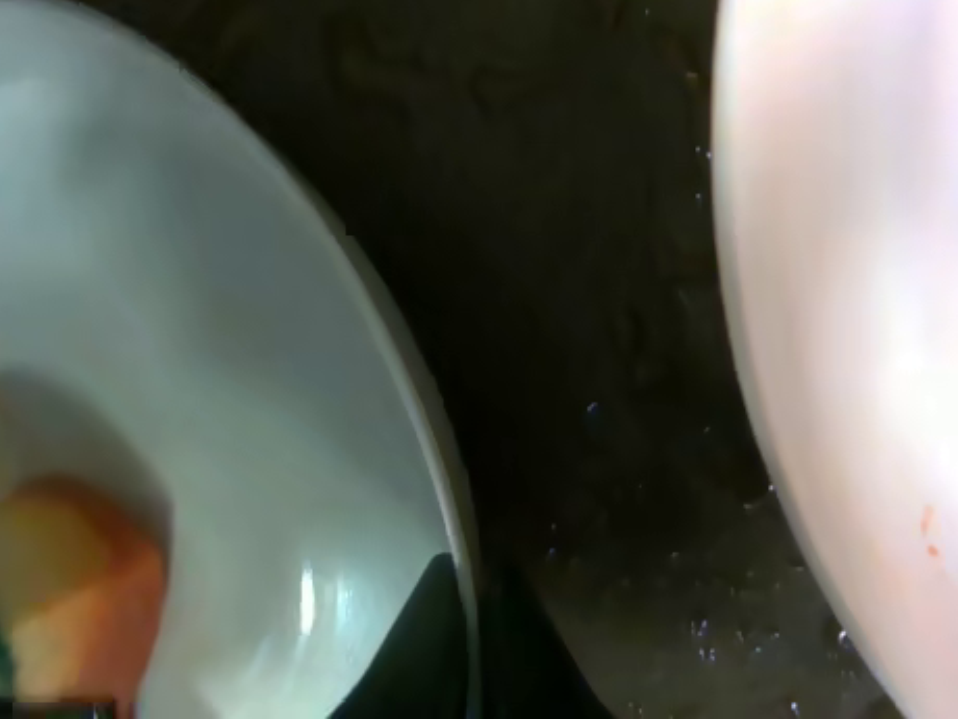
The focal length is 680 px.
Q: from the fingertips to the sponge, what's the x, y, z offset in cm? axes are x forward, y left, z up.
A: (2.4, 7.8, -1.2)
